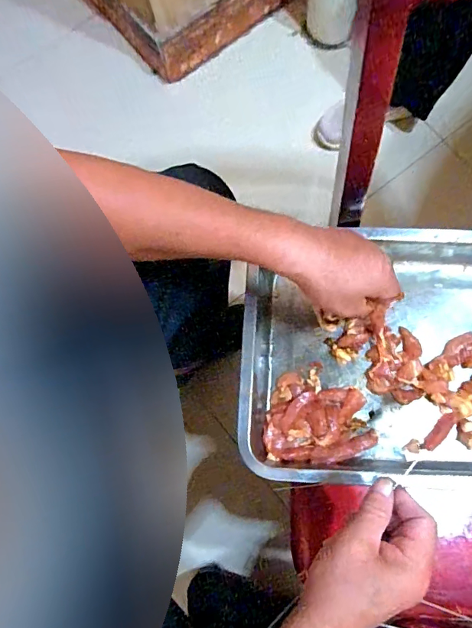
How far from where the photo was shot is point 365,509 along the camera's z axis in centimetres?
29.2

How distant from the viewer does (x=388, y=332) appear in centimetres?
44.8

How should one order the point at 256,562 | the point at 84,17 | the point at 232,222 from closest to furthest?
1. the point at 232,222
2. the point at 256,562
3. the point at 84,17

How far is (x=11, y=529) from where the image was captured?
509mm

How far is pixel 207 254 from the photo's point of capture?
37.6 centimetres

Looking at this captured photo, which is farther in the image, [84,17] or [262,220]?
[84,17]

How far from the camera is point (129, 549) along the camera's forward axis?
0.514 m

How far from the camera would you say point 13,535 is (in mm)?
506

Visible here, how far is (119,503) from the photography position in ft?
1.781

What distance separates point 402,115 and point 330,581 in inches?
40.39

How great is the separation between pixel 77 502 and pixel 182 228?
0.383 metres

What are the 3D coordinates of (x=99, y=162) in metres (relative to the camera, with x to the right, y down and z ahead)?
(-0.102, -0.113, 0.366)

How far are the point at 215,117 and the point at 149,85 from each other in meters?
0.180

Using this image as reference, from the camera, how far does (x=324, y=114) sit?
108.3 cm

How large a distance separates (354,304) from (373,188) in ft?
2.435

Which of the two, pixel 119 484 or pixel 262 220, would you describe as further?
pixel 119 484

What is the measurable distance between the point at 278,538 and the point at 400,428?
0.495 meters

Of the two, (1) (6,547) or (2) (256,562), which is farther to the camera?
(2) (256,562)

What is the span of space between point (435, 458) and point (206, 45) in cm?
108.5

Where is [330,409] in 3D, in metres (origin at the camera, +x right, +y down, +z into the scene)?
(0.099, 0.100, 0.431)

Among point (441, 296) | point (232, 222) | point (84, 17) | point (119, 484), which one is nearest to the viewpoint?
point (232, 222)

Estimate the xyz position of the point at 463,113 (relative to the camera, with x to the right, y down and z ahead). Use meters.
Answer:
(0.549, -0.472, 1.051)

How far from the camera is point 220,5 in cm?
109.5
